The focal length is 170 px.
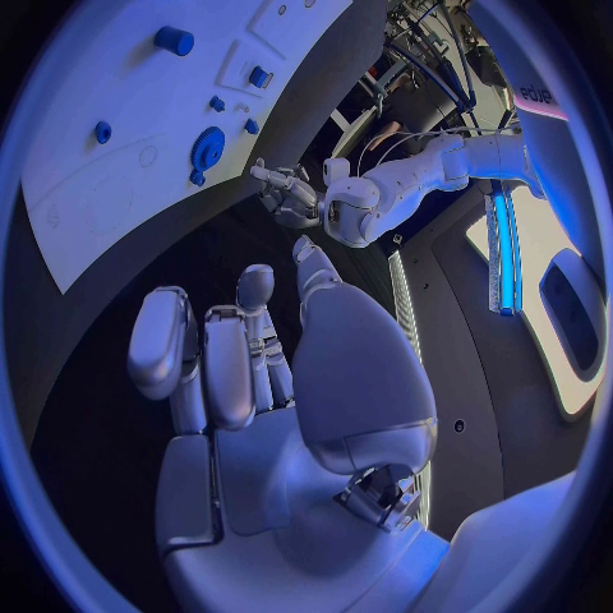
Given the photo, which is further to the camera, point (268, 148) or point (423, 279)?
point (423, 279)

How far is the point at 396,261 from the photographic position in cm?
264.4

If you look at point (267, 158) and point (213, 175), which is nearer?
point (213, 175)

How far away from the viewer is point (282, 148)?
0.445m

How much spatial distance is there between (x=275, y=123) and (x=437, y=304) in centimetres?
197.8

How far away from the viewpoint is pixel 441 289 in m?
1.574

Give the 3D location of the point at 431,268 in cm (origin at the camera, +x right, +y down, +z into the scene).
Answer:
(169.5, -39.7, 186.6)

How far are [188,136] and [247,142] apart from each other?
0.159 meters

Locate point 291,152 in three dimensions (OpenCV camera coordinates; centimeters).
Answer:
(-3.7, -45.0, 53.2)

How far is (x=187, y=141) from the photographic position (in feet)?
0.509

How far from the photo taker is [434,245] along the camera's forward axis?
201.6 centimetres

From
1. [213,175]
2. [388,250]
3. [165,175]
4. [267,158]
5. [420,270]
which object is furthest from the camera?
[388,250]

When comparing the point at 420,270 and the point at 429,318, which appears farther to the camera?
the point at 420,270

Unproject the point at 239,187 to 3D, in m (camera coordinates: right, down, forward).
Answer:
(-0.170, -0.260, 0.407)

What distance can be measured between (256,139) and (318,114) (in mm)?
310

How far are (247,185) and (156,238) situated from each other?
11.68 inches

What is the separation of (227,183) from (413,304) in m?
2.138

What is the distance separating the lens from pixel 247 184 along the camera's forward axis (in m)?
0.435

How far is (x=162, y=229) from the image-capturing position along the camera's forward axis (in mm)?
234

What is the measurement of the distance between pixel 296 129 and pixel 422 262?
2.406 metres

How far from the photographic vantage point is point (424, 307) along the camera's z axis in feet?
5.451

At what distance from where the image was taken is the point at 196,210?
0.300 m

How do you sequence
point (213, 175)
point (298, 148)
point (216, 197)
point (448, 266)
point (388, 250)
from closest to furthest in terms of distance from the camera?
point (213, 175), point (216, 197), point (298, 148), point (448, 266), point (388, 250)
